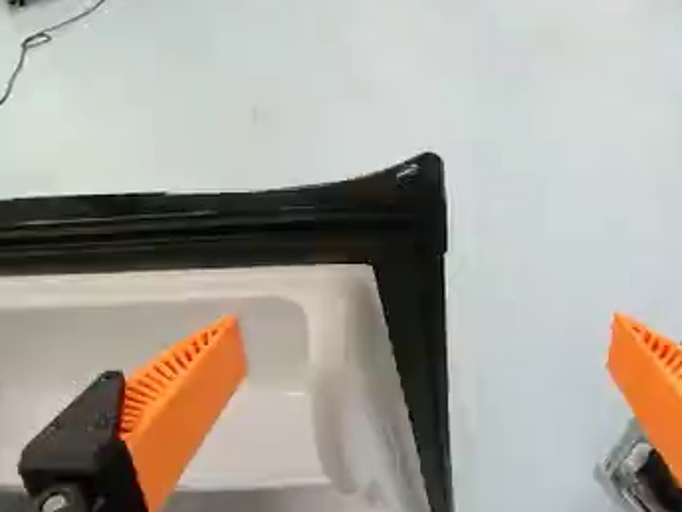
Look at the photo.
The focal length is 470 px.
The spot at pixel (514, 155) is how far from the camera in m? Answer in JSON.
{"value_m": 1.34}
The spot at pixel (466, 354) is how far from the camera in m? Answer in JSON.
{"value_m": 0.99}
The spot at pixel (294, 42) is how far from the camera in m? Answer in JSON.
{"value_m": 2.00}
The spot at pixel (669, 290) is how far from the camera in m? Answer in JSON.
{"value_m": 0.98}
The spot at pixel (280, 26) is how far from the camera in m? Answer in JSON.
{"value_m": 2.10}
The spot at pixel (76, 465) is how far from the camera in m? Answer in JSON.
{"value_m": 0.12}
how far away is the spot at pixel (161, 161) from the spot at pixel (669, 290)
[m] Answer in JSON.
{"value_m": 1.50}
